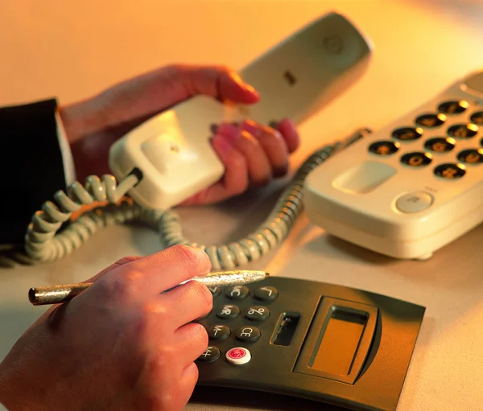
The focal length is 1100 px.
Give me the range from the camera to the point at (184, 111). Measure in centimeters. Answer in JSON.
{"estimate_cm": 79.4}
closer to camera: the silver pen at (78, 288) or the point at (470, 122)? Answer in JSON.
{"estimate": "silver pen at (78, 288)"}
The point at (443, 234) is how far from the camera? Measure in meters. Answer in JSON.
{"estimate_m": 0.694}
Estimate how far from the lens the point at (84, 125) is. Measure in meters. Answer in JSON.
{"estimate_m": 0.850}
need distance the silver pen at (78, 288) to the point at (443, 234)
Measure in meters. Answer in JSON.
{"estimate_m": 0.239}
